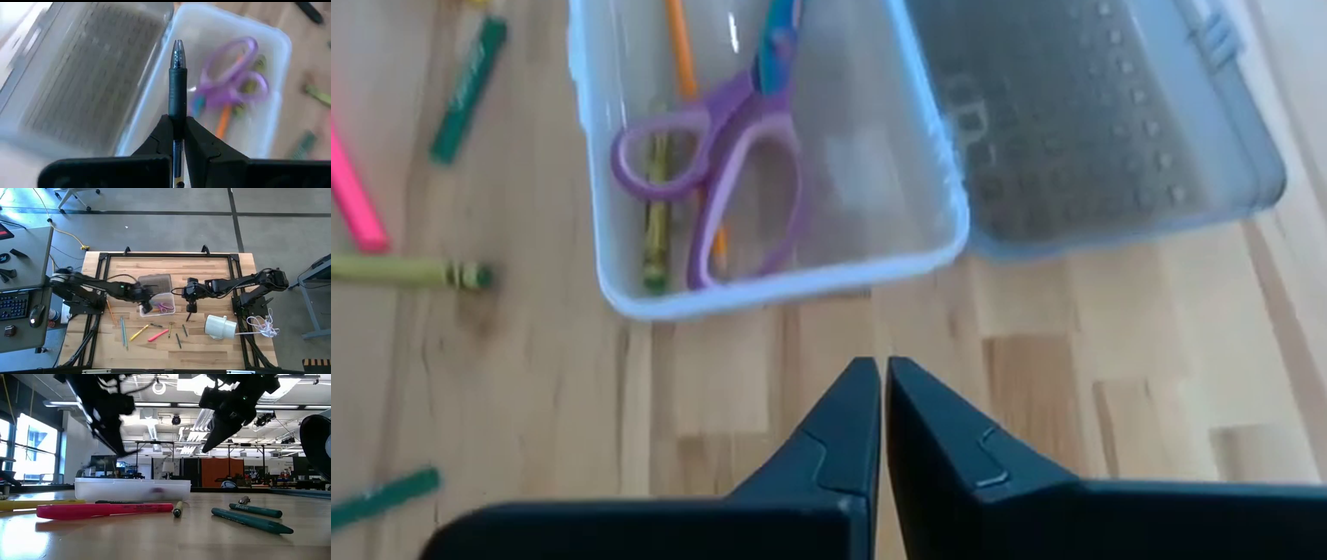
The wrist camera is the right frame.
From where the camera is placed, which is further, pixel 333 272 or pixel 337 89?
pixel 337 89

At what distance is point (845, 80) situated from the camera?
0.257 m

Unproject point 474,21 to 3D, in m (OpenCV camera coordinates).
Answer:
(-0.160, -0.117, 0.249)

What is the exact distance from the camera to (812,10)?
0.266 meters

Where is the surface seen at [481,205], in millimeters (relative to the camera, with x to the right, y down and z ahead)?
(-141, -30, 223)

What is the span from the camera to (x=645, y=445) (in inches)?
7.95

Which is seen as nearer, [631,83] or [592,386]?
[592,386]

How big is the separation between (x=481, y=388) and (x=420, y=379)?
0.022 metres

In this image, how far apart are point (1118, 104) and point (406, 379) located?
32.3 cm

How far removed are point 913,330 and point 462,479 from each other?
17.4cm

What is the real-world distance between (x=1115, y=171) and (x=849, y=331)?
14.5 centimetres

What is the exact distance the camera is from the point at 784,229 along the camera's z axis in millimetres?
227

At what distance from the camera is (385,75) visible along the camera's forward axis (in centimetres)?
23.7

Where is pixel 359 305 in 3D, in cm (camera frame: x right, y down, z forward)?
(-17.7, 1.0, 20.6)

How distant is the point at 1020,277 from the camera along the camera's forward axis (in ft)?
0.785

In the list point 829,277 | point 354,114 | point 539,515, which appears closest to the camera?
point 539,515

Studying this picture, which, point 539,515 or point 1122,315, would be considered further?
point 1122,315

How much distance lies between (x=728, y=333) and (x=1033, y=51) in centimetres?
19.9

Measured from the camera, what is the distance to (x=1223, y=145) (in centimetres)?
24.7

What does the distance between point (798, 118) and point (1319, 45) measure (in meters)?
0.286

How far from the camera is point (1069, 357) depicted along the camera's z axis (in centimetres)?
23.1

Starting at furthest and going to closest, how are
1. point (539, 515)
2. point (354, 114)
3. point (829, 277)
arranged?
point (354, 114) → point (829, 277) → point (539, 515)

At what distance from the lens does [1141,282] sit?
0.802ft
